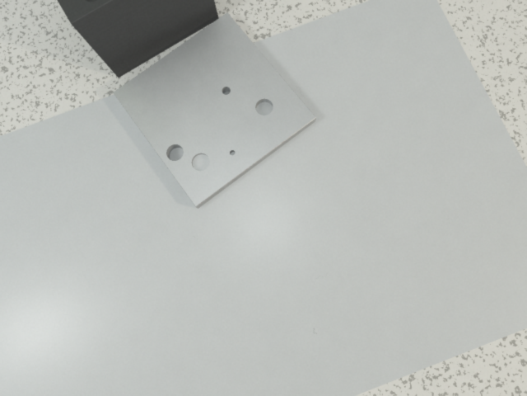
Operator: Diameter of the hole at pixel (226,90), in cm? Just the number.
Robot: 0.7
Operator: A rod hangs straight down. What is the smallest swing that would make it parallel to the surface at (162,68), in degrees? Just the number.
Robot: 90
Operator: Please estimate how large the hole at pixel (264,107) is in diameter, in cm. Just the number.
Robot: 1.5
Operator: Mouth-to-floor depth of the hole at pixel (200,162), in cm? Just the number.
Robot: 0.3
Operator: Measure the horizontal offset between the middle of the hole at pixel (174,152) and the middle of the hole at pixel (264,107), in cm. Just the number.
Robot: 8.3
